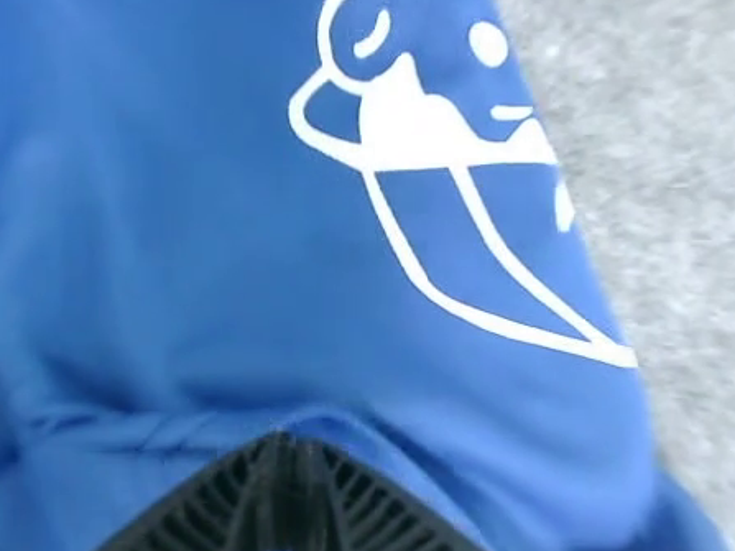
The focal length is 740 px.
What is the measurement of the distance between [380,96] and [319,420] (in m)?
0.085

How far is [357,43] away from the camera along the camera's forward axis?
0.639 ft

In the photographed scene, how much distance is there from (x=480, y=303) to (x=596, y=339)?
2.9 centimetres

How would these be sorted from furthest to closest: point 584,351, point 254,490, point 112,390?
1. point 584,351
2. point 112,390
3. point 254,490

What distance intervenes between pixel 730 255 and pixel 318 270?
11.9 centimetres

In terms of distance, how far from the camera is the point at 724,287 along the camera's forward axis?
206 mm

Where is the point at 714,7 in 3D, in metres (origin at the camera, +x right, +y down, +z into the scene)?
(0.100, -0.077, 0.219)

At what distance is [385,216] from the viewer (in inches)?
7.20

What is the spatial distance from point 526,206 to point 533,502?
7.2cm

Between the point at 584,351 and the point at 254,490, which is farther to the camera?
the point at 584,351

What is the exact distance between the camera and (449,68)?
19.6 cm

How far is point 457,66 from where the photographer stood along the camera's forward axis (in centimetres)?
19.6

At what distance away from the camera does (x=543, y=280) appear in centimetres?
18.3

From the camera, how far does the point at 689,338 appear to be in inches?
7.94

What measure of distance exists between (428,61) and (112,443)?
0.121 m

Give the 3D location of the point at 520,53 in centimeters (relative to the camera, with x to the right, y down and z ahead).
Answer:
(4.2, -6.1, 21.0)

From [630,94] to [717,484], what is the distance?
0.355 feet

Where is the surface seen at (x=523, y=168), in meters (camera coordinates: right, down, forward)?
(0.039, -0.027, 0.189)

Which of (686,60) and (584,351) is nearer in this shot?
(584,351)

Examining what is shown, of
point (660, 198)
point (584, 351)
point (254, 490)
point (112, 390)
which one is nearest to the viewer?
point (254, 490)

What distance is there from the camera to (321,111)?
0.189m

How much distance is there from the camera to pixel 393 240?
0.594 feet

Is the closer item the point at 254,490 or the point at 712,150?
the point at 254,490
